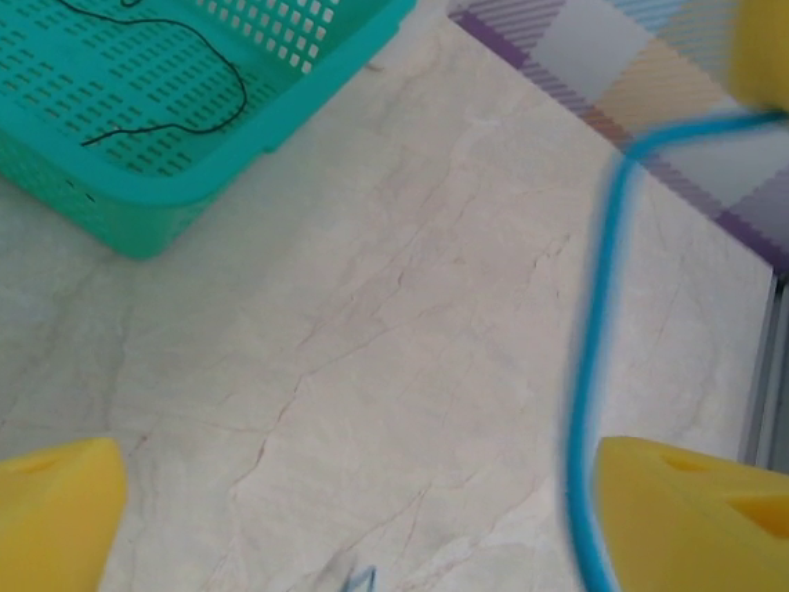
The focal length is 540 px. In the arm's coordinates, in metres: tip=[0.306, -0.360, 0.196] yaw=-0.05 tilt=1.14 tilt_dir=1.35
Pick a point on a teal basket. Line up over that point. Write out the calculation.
Teal basket: at (155, 224)
Going straight down, the gripper lands at: (217, 589)
Offset right in the image ≈ -0.055 m
Offset up in the image ≈ 0.136 m
Image right, in the arm's axes = (cos(yaw), sin(yaw)) = (cos(-0.05), sin(-0.05)) = (0.999, -0.050)
Image up, in the arm's axes = (-sin(yaw), cos(yaw)) = (0.050, 0.999)
Move = offset right · image right + offset up · image up = -0.055 · (0.999, -0.050) + 0.136 · (0.050, 0.999) = (-0.048, 0.139) m
Target = tip + move = (0.306, -0.360) + (-0.048, 0.139) = (0.258, -0.221) m
Length of the move = √((-0.048)² + 0.139²) = 0.147 m
Lined up already (within 0.02 m)? 0.147 ≥ 0.02, so no
